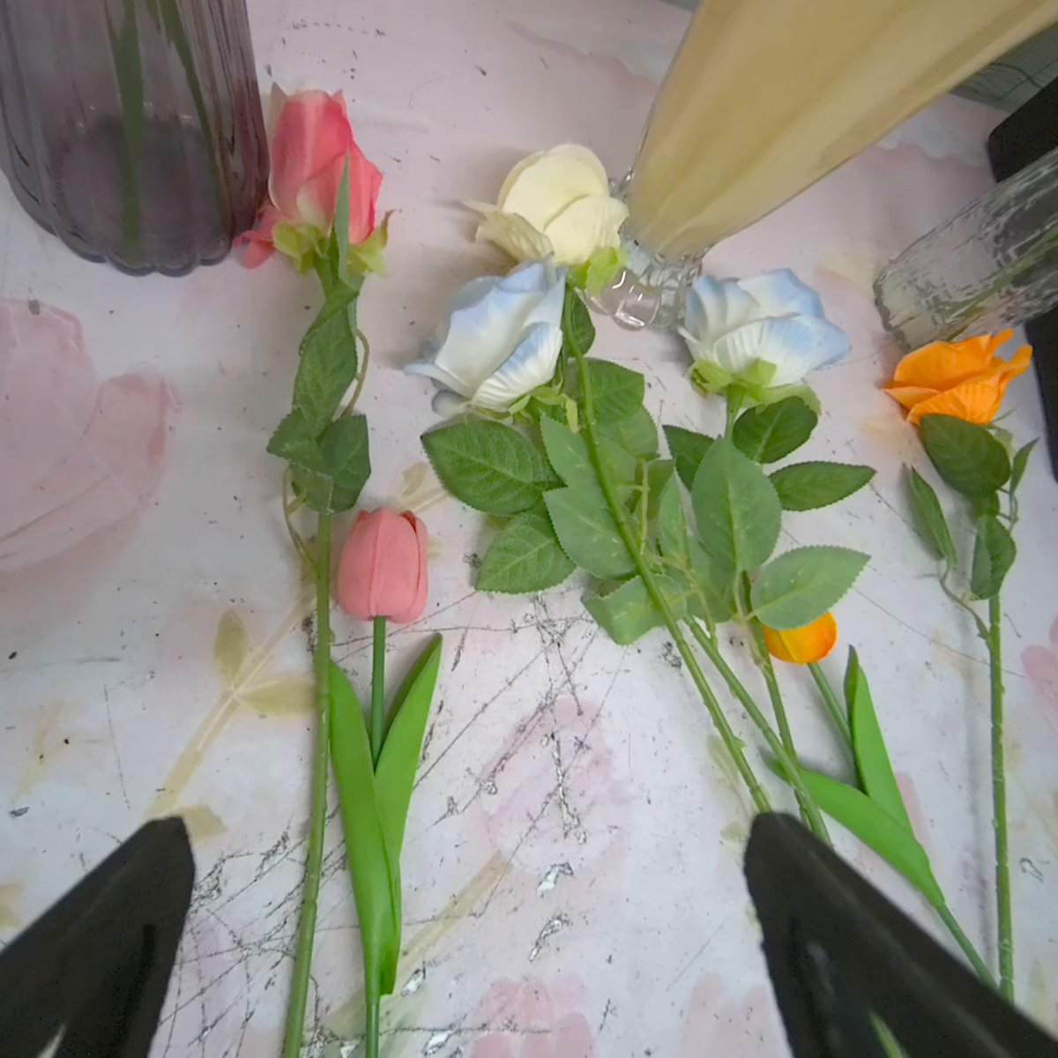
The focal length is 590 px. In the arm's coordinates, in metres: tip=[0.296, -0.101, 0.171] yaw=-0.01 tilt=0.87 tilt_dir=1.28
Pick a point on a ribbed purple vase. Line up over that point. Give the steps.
Ribbed purple vase: pixel (118, 85)
Spot straight below the gripper: (354, 794)
Offset right in the image ~ -0.097 m
Offset up in the image ~ 0.198 m
Image right, in the arm's axes = (cos(yaw), sin(yaw)) = (cos(-0.01), sin(-0.01)) = (1.000, -0.010)
Image up, in the arm's axes = (-sin(yaw), cos(yaw)) = (0.010, 1.000)
Move = offset right * image right + offset up * image up = -0.097 * (1.000, -0.010) + 0.198 * (0.010, 1.000) = (-0.095, 0.199) m
New position = tip + move = (0.296, -0.101) + (-0.095, 0.199) = (0.201, 0.098) m
Length of the move = sqrt((-0.095)**2 + 0.199**2) = 0.221 m
Lined up already (within 0.02 m)? 0.221 >= 0.02, so no
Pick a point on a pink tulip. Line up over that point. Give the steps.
Pink tulip: pixel (383, 560)
Spot straight below the gripper: (354, 794)
Offset right in the image ~ 0.002 m
Offset up in the image ~ 0.079 m
Image right, in the arm's axes = (cos(yaw), sin(yaw)) = (cos(-0.01), sin(-0.01)) = (1.000, -0.010)
Image up, in the arm's axes = (-sin(yaw), cos(yaw)) = (0.010, 1.000)
Move = offset right * image right + offset up * image up = 0.002 * (1.000, -0.010) + 0.079 * (0.010, 1.000) = (0.003, 0.079) m
New position = tip + move = (0.296, -0.101) + (0.003, 0.079) = (0.299, -0.022) m
Length of the move = sqrt(0.003**2 + 0.079**2) = 0.079 m
Lined up already (within 0.02 m)? 0.079 >= 0.02, so no
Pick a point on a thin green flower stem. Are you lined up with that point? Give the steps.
Thin green flower stem: pixel (612, 497)
Spot straight below the gripper: (354, 794)
Offset right in the image ~ 0.111 m
Offset up in the image ~ 0.119 m
Image right, in the arm's axes = (cos(yaw), sin(yaw)) = (cos(-0.01), sin(-0.01)) = (1.000, -0.010)
Image up, in the arm's axes = (-sin(yaw), cos(yaw)) = (0.010, 1.000)
Move = offset right * image right + offset up * image up = 0.111 * (1.000, -0.010) + 0.119 * (0.010, 1.000) = (0.112, 0.118) m
New position = tip + move = (0.296, -0.101) + (0.112, 0.118) = (0.408, 0.017) m
Length of the move = sqrt(0.112**2 + 0.118**2) = 0.163 m
Lined up (within 0.02 m)? 0.163 >= 0.02, so no
